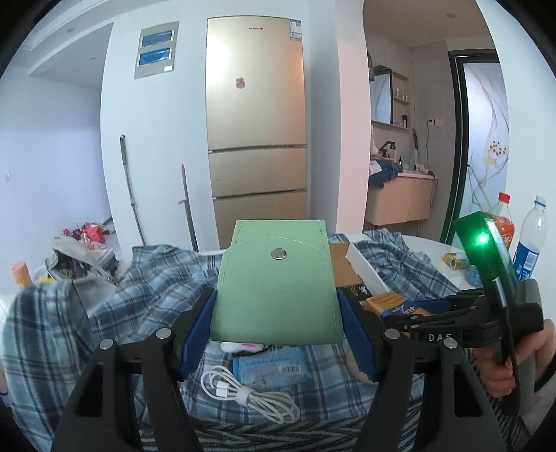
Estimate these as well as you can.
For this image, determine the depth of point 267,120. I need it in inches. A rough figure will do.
39 in.
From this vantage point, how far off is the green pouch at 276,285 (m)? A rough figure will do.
0.12 m.
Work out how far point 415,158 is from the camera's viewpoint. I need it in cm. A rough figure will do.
171 cm.
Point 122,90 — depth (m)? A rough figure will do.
1.02 m.
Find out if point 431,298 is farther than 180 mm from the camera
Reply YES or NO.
YES.
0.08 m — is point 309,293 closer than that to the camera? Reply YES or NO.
NO.
